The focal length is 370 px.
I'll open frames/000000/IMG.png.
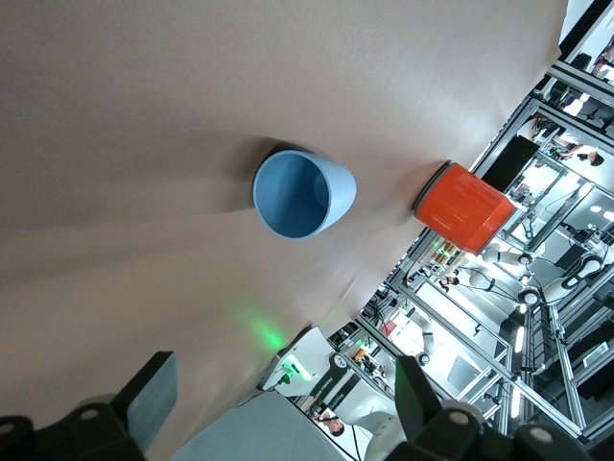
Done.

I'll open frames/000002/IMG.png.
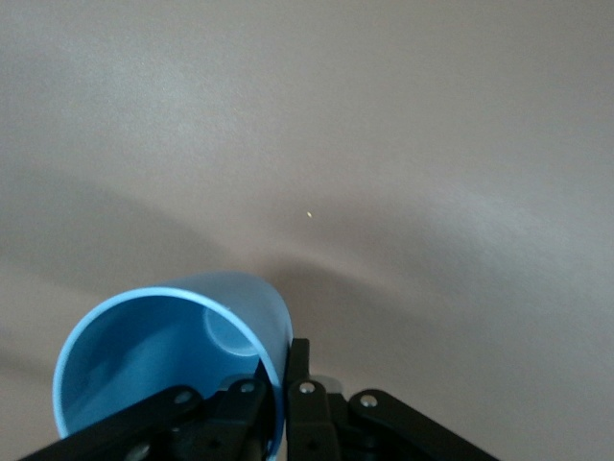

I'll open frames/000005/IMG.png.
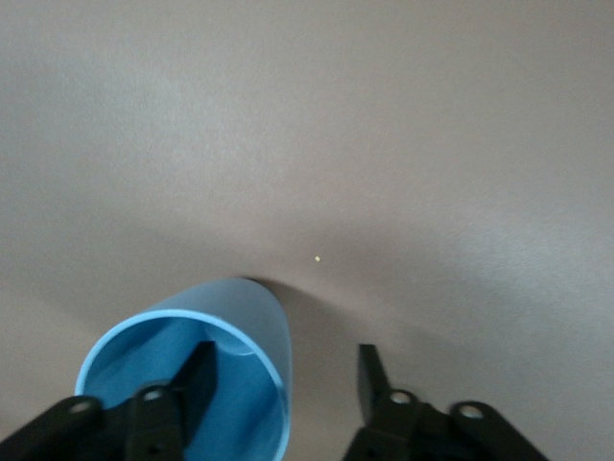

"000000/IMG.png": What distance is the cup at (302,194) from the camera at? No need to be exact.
16 inches.
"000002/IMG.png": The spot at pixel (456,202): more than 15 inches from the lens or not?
No.
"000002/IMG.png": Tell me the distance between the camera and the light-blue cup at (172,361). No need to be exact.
7 inches.
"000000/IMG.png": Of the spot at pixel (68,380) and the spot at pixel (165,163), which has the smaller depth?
The spot at pixel (165,163).
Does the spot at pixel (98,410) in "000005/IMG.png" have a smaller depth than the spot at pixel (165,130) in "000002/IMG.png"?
Yes.
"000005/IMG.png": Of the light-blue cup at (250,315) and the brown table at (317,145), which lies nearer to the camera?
The light-blue cup.
